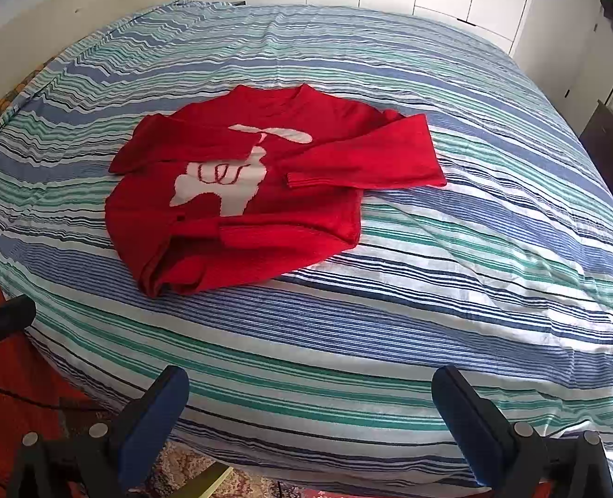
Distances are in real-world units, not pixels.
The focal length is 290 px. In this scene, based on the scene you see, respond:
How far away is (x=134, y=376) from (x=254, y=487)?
1.928ft

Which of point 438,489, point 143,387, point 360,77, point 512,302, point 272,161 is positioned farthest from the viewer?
point 360,77

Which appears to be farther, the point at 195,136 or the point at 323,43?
the point at 323,43

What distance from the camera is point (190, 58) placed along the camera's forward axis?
67.6cm

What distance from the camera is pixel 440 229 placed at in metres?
0.32

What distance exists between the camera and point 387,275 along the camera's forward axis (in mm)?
284

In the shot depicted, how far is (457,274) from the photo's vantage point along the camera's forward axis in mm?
285

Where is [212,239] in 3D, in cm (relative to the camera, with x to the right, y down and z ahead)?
(-10.2, -1.2, 30.3)

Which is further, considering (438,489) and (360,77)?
(360,77)

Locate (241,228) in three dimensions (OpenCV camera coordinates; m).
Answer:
(-0.069, -0.022, 0.301)

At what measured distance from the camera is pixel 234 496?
0.52 m

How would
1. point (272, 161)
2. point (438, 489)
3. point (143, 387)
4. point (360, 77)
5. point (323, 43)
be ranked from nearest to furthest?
point (438, 489)
point (143, 387)
point (272, 161)
point (360, 77)
point (323, 43)

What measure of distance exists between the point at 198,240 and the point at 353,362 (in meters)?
0.20

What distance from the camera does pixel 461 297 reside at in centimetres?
26.8

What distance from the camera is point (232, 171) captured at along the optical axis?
1.209 ft

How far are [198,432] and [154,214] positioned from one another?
261mm

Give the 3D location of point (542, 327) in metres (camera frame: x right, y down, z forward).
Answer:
(0.274, 0.080, 0.240)

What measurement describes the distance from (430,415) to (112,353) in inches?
12.18

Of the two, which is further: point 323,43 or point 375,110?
point 323,43

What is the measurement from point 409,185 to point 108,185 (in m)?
0.45

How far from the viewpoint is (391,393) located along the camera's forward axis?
212 mm

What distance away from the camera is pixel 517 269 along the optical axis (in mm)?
285

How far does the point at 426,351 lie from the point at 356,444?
106 millimetres
